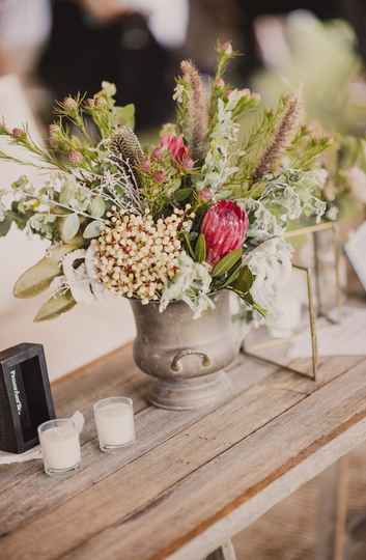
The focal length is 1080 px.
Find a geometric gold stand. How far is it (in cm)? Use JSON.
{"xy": [310, 295], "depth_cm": 137.3}
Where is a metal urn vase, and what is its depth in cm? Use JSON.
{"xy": [186, 352], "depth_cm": 129.6}
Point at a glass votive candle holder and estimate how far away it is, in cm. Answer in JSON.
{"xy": [60, 446], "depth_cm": 122.2}
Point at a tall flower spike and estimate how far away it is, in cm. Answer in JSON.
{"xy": [195, 110], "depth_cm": 126.1}
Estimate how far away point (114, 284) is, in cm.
123.2
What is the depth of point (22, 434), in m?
1.280
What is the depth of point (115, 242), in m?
1.221
